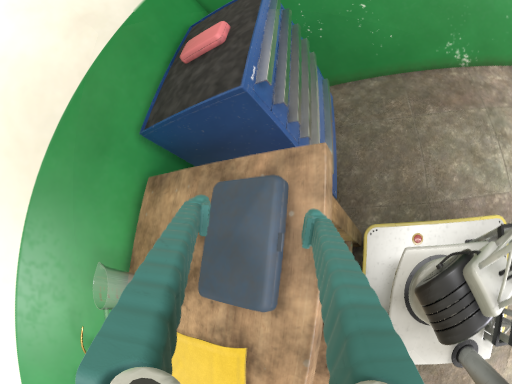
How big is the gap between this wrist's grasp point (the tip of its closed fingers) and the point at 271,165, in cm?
21.3

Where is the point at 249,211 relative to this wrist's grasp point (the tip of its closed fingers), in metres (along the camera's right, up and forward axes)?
(-0.013, 0.002, 0.123)

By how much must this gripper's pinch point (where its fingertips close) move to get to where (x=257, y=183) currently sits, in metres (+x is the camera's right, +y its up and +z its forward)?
(0.002, 0.053, 0.134)

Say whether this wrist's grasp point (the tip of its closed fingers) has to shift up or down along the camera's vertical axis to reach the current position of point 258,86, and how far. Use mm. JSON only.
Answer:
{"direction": "up", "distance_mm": 306}

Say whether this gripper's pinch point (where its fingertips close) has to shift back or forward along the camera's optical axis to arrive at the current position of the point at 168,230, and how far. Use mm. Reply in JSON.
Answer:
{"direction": "back", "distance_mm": 140}

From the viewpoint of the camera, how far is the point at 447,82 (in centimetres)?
105.4

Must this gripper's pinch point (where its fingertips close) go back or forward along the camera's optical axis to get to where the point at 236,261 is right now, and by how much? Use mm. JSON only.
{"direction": "forward", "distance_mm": 102}

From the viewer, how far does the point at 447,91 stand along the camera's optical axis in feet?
3.430

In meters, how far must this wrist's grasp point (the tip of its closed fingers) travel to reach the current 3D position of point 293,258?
0.140

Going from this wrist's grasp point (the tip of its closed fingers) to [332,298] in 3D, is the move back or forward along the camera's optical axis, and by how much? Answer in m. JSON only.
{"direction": "back", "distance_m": 0.191}

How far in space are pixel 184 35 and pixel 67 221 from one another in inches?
38.03

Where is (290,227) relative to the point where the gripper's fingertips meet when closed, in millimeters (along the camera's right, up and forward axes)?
(62, -27, 119)

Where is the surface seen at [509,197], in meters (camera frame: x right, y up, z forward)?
(1.329, -0.029, 0.700)

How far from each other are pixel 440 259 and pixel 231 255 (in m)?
0.488

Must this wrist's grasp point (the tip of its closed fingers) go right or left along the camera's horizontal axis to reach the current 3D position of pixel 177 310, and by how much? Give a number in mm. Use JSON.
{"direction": "left", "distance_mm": 38}

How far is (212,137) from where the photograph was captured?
0.728 metres

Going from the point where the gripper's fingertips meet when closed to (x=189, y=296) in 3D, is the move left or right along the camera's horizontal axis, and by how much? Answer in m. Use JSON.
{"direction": "left", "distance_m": 0.156}

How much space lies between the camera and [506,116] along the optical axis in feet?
2.526

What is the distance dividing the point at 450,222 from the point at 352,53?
115.6 centimetres

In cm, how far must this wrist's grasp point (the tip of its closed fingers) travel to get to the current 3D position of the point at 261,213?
10.8
